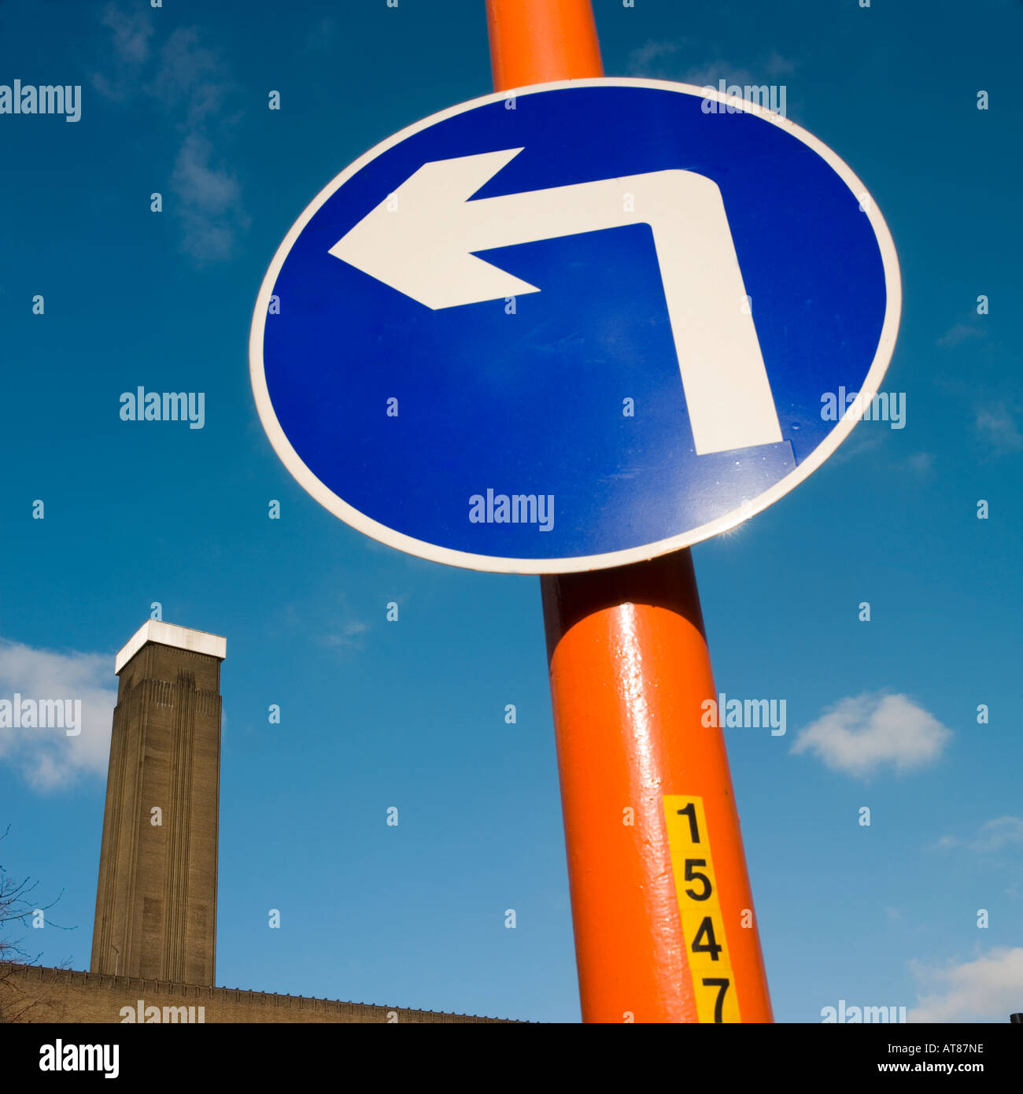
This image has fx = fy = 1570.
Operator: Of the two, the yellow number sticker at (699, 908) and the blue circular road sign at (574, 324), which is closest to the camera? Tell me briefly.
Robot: Going with the yellow number sticker.
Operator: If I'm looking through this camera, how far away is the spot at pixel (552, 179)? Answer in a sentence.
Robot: I'd estimate 4.9 ft.
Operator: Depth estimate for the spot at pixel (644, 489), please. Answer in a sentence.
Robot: It's about 4.4 ft away.
